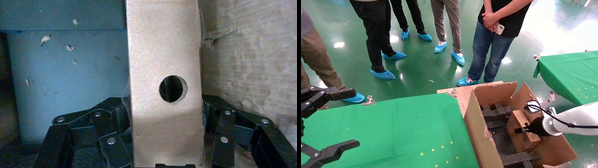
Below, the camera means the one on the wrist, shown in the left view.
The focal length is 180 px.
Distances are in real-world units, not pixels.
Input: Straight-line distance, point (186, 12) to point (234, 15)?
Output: 3.6 centimetres.
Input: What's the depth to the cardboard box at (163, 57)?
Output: 12.2 centimetres.
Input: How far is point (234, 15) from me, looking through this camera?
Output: 12.5 centimetres.
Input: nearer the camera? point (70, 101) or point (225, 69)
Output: Point (225, 69).
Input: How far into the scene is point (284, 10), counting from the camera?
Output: 9.4 centimetres.
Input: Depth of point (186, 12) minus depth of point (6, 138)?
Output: -15.7 centimetres.
